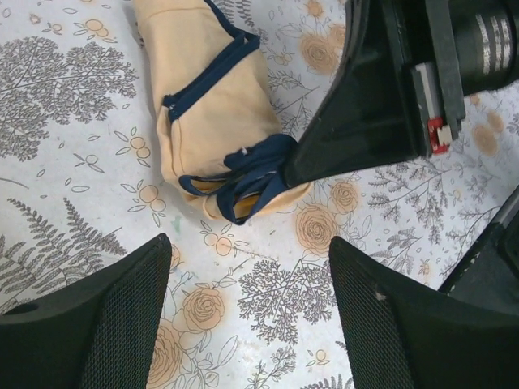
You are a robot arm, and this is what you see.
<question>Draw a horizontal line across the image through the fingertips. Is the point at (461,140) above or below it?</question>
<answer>above</answer>
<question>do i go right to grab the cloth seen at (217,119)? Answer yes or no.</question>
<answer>no</answer>
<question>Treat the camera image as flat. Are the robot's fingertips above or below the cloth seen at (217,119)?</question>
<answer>below</answer>
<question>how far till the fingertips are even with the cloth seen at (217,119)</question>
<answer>115 mm</answer>
